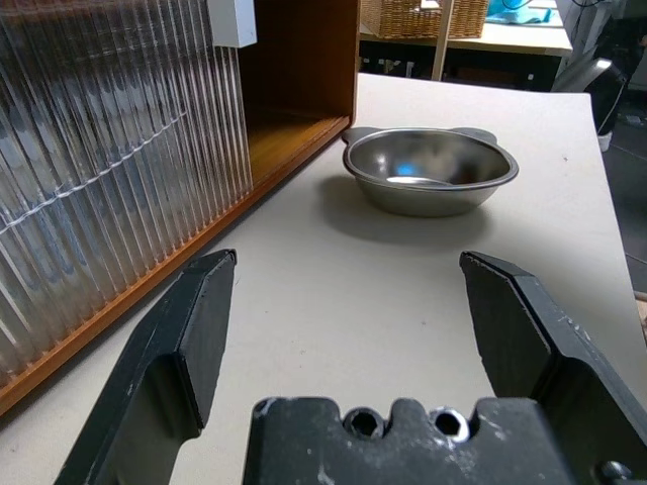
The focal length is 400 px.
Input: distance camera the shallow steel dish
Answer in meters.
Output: 0.38
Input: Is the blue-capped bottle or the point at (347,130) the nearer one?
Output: Not in view
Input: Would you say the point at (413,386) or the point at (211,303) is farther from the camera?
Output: point at (413,386)
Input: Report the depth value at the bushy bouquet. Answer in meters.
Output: Not in frame
